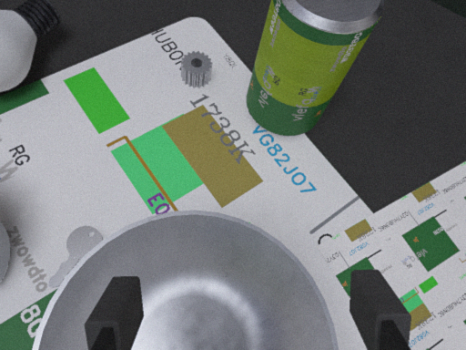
In the tool frame, the up-or-down offset from the tool line to the gear located at column 196, row 69 is 70 mm up.
For the TCP to aim directly at the bulb located at column 23, row 38, the required in-plane correction is 160 mm to the left and 92 mm up.
The horizontal and vertical correction to target the can located at column 306, row 59 is 39 mm to the right and 76 mm up.
Between point column 17, row 180 and the key located at column 76, row 251, the closer to the fingers is the key located at column 76, row 251.
